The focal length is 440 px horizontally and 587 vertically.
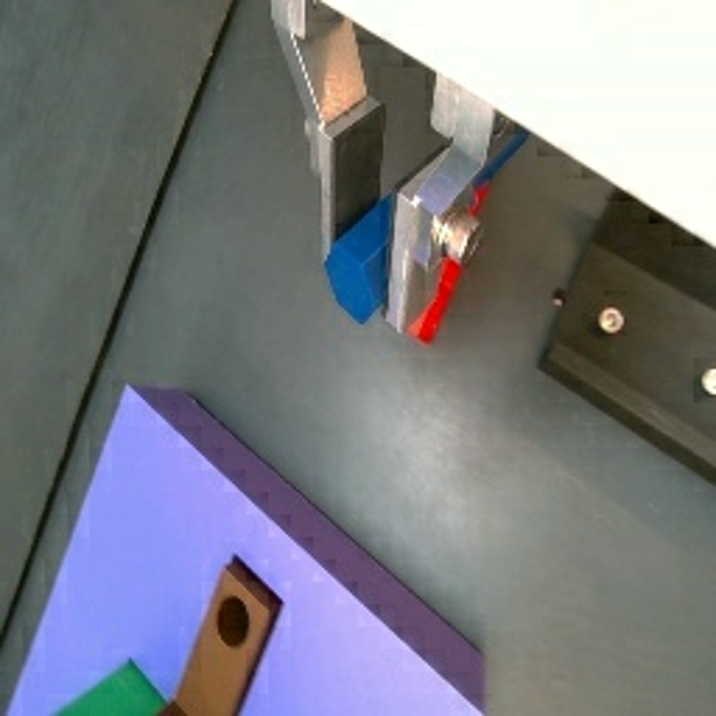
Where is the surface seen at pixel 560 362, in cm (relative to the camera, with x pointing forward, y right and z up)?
(20.9, 10.1, 0.0)

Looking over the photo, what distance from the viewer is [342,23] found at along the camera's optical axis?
0.410 ft

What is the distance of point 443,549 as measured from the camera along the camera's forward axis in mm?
252

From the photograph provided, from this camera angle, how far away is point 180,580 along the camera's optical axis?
0.788 feet

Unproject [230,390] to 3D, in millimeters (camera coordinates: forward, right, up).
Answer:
(300, -81, -15)

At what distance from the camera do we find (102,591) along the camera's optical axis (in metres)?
0.255

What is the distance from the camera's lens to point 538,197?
0.250 metres

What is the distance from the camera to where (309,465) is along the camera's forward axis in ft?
0.918

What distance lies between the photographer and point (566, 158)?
0.807ft

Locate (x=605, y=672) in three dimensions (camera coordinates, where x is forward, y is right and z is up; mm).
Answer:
(225, 133, -121)

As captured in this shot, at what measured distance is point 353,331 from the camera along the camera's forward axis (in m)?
0.277

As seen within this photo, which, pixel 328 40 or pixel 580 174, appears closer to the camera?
pixel 328 40

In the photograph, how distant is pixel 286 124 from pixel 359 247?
0.189 m

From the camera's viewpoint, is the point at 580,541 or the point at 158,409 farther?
the point at 158,409

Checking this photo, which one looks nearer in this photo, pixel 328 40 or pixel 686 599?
pixel 328 40

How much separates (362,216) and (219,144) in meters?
0.205

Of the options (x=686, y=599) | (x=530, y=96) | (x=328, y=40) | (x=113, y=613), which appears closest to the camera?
(x=530, y=96)

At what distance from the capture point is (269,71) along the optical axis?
30.8cm

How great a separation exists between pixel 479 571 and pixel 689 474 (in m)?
0.112

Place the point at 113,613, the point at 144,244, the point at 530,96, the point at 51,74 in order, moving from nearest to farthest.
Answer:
the point at 530,96 → the point at 113,613 → the point at 51,74 → the point at 144,244

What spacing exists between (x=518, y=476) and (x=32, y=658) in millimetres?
303

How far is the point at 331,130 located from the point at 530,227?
16.1 centimetres

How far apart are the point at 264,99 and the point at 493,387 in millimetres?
215
